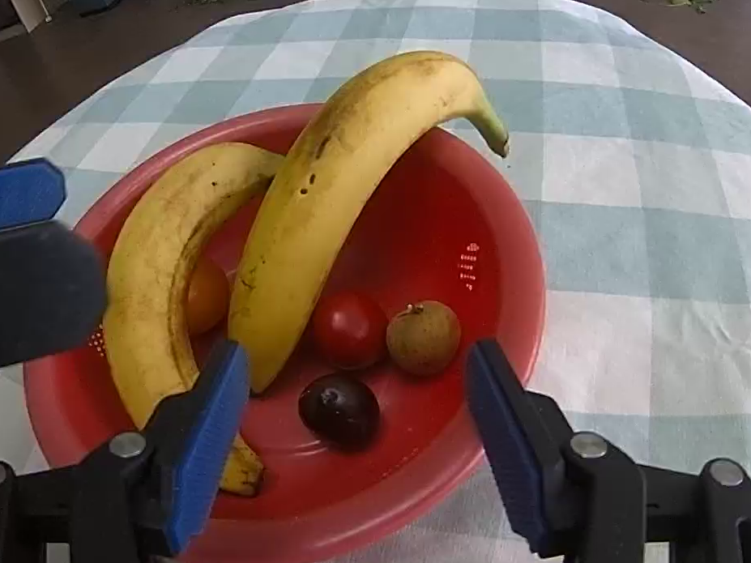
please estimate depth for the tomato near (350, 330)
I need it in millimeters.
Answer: Roughly 176 mm from the viewpoint.
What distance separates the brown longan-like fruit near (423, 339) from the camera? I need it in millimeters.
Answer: It's about 166 mm away.
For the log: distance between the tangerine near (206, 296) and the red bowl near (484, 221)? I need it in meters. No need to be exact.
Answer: Roughly 0.11 m in a straight line.
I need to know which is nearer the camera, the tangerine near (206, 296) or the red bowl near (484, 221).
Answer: The red bowl, by the look of it.
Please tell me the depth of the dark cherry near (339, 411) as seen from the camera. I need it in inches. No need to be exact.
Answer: Around 6 in.
